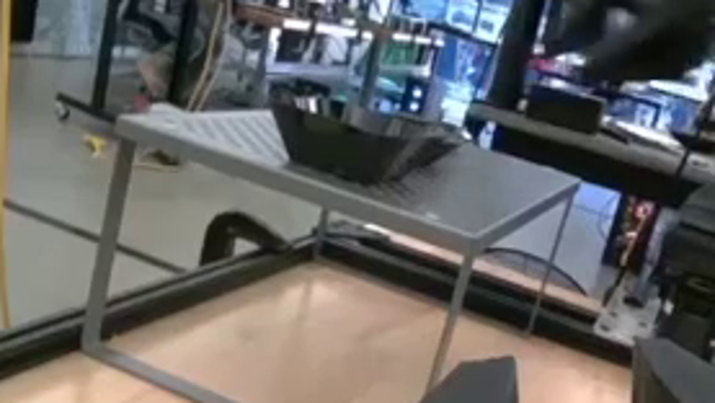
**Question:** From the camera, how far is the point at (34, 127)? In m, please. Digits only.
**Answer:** 4.40

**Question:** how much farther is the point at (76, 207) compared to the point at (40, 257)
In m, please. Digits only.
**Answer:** 0.55

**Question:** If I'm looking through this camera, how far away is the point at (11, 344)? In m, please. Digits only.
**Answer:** 0.52

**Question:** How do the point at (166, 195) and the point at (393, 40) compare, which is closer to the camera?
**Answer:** point at (166, 195)

